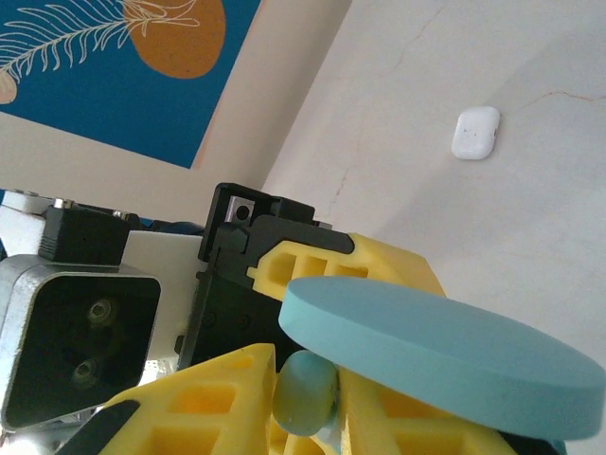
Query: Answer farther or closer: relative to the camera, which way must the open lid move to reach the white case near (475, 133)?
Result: farther
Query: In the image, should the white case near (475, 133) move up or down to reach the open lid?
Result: down
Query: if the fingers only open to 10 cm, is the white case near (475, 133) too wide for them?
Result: no
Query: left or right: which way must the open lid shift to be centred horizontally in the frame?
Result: left
